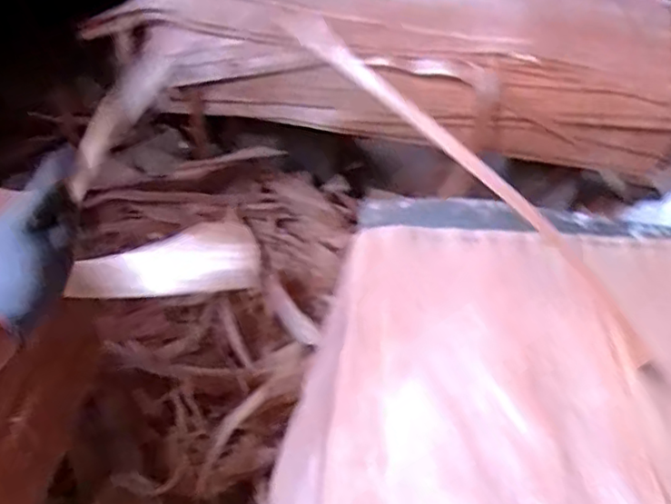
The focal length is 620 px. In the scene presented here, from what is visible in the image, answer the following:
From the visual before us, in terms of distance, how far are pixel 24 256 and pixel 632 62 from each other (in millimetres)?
1562

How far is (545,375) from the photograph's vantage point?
74.0 centimetres

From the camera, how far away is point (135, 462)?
1.307 meters

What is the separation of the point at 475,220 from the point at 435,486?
43.7 cm

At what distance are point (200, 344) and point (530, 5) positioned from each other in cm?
127.2

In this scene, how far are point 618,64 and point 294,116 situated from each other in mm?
847

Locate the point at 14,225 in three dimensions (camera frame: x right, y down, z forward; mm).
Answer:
(-261, -21, 502)

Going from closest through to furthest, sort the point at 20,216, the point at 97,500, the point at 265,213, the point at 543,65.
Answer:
the point at 20,216 → the point at 97,500 → the point at 543,65 → the point at 265,213

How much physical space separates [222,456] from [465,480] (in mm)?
815

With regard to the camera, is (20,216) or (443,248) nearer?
(20,216)

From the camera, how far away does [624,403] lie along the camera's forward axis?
71.7 cm

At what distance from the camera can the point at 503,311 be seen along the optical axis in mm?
791

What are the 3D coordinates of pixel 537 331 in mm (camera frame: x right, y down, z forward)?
(253, 99, 781)

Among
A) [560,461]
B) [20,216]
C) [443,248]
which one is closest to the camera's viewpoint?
[20,216]

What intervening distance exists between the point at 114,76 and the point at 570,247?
54.41 inches

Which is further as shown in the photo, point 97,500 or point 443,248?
point 97,500

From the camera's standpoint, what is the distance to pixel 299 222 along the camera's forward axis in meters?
1.961

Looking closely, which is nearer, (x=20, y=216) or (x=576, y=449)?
(x=20, y=216)

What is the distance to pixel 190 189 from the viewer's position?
1.959 m

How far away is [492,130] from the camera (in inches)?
62.91

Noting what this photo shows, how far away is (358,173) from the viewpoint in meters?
2.234

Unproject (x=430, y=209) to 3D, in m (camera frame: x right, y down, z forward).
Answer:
(0.145, -0.064, 0.962)

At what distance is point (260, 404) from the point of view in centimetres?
136.7
